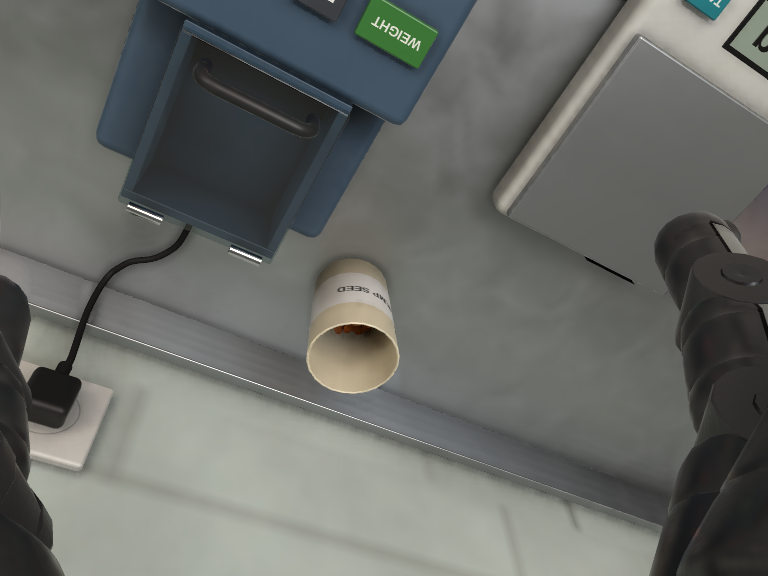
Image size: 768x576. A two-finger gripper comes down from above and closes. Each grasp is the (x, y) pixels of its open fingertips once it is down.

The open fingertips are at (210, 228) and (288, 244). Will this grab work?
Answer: Yes

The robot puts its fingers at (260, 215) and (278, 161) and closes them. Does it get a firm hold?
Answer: No

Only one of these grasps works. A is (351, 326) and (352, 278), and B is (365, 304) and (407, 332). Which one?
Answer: A

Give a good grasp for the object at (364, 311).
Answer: [[302, 318], [403, 326]]

